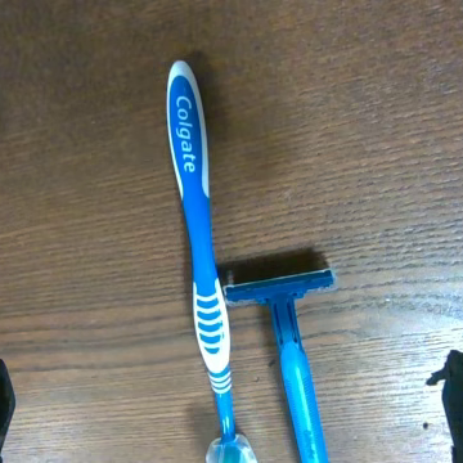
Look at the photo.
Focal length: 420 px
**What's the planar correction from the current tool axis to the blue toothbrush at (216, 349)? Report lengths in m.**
right by 0.002, then down by 0.039

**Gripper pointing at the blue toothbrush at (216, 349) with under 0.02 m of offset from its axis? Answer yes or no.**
no

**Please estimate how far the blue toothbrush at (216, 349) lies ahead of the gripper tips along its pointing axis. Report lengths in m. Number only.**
0.057

